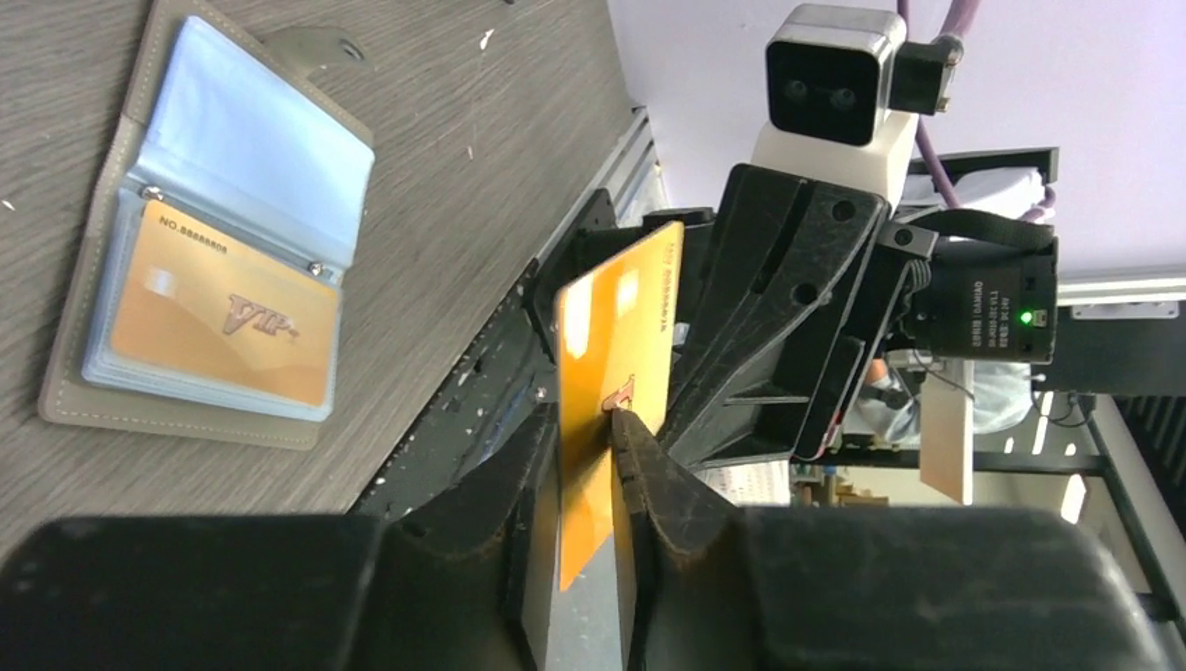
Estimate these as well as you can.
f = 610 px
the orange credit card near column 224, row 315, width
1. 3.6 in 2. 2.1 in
2

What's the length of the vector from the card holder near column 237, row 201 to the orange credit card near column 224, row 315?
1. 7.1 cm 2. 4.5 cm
2

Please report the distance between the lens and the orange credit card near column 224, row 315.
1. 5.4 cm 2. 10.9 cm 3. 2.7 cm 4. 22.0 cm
4

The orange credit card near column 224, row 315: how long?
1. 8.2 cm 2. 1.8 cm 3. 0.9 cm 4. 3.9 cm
1

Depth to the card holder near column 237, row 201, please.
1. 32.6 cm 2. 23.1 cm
2

